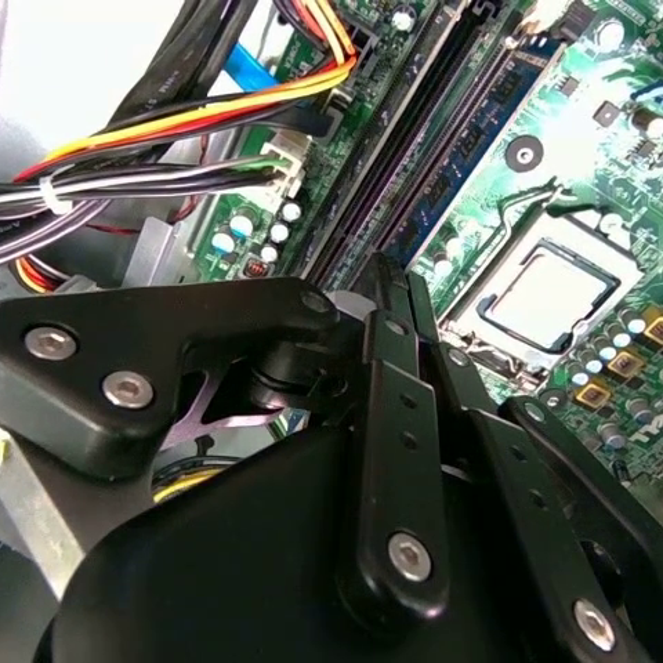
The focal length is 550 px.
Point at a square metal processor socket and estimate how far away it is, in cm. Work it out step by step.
Location: (549, 286)
Edge pixels: (497, 350), (595, 231)
Apparent span = sqrt((595 - 497)^2 + (350 - 231)^2) = 154 px
Actual span: about 5.6 cm
Depth = focal length * actual span / apparent span = 550 * 5.6 / 154 = 20.0 cm
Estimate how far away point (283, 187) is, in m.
0.16
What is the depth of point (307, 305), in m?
0.12
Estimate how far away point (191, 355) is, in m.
0.09
